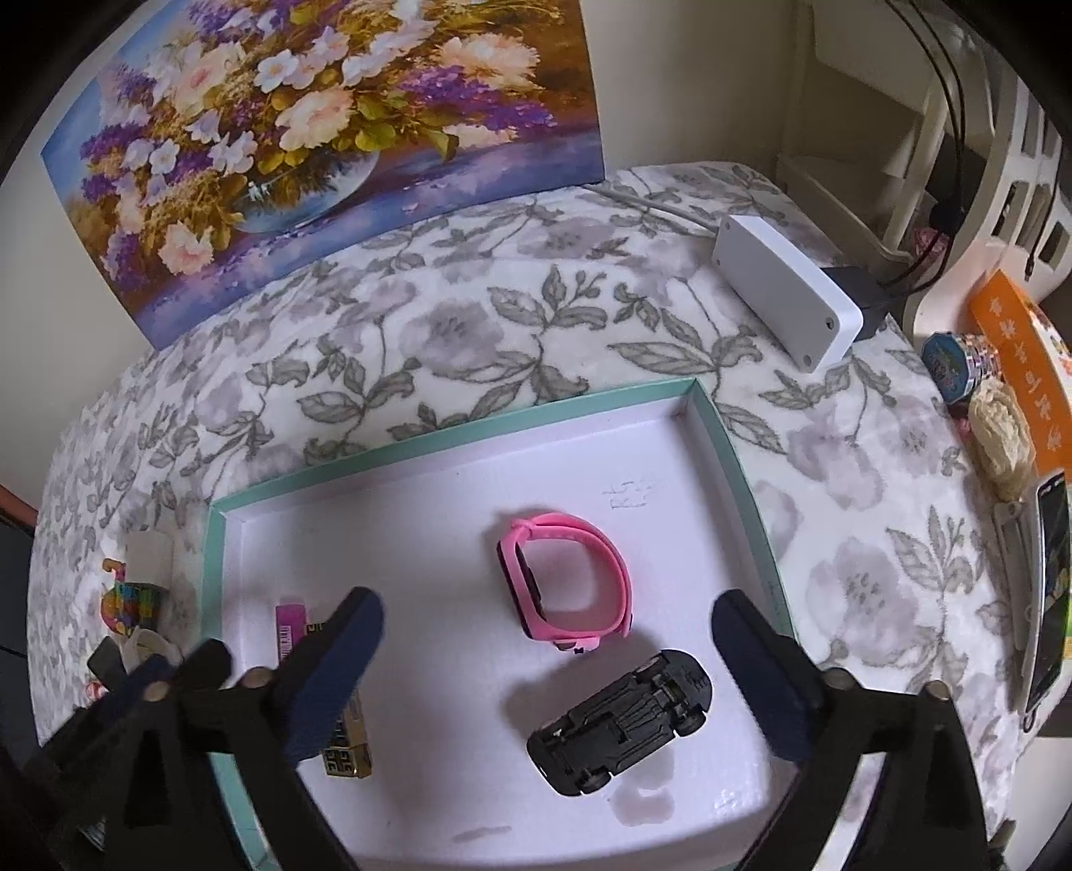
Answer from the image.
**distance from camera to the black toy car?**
13.2 cm.

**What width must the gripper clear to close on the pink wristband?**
4.9 cm.

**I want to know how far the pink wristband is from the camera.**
17.8 cm.

